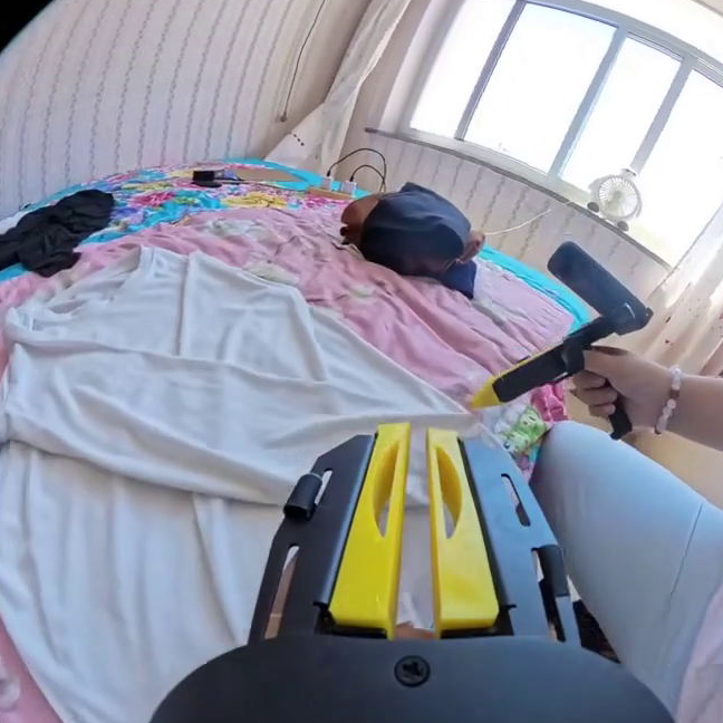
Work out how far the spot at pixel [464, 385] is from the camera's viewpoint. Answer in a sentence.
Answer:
The range from the camera to the spot at pixel [464, 385] is 16.3in.
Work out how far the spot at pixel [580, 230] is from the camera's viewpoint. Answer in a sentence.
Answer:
The range from the camera to the spot at pixel [580, 230] is 55.2in.
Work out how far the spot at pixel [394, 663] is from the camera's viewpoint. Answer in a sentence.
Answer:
The range from the camera to the spot at pixel [394, 663] is 1.5in.
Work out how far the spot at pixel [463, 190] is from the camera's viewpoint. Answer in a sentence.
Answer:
The range from the camera to the spot at pixel [463, 190] is 69.6in.
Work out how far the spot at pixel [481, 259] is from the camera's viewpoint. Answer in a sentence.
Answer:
The range from the camera to the spot at pixel [481, 259] is 41.2in.
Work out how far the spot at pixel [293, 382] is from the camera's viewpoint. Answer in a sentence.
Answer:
The range from the camera to the spot at pixel [293, 382] is 14.1in.
